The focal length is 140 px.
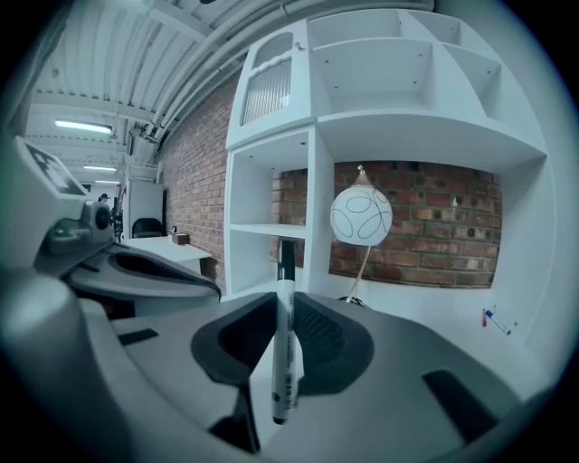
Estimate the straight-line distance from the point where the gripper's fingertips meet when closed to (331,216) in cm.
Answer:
22.2

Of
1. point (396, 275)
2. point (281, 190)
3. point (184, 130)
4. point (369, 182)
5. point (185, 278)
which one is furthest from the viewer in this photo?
point (184, 130)

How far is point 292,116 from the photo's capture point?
0.266m

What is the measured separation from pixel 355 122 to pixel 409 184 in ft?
1.144

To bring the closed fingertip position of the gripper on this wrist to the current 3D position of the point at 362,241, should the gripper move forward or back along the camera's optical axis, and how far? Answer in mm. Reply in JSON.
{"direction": "forward", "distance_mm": 133}

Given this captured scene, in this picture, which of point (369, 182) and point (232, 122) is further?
point (232, 122)

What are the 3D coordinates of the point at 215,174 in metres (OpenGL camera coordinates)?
(-0.562, 0.410, -0.950)

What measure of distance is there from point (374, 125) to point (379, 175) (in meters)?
0.270

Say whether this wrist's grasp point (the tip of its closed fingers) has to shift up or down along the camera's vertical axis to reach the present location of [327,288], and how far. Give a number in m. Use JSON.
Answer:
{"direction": "down", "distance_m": 0.182}

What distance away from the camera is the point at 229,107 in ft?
2.880

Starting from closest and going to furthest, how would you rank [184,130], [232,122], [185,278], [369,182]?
[185,278]
[369,182]
[232,122]
[184,130]

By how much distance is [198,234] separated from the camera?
3.672ft

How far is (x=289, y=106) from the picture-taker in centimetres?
26.9

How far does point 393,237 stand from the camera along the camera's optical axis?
1.428 feet

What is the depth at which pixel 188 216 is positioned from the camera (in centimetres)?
122.6

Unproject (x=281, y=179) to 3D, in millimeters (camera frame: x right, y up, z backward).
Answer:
(-32, 237, -661)

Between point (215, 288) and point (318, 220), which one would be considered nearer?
point (215, 288)

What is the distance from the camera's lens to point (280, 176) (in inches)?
26.20

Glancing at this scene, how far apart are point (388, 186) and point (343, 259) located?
1.103 ft

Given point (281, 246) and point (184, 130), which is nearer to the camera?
point (281, 246)

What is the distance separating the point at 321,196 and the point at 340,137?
0.555 feet

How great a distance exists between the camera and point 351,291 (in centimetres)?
29.9

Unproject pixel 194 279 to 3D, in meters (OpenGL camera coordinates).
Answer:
(-0.077, -0.044, -0.095)

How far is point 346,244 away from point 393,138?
399 millimetres

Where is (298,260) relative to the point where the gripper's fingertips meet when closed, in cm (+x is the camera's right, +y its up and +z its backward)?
(5.4, -10.9, -52.7)

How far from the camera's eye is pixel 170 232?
1598mm

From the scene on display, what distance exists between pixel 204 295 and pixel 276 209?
617 millimetres
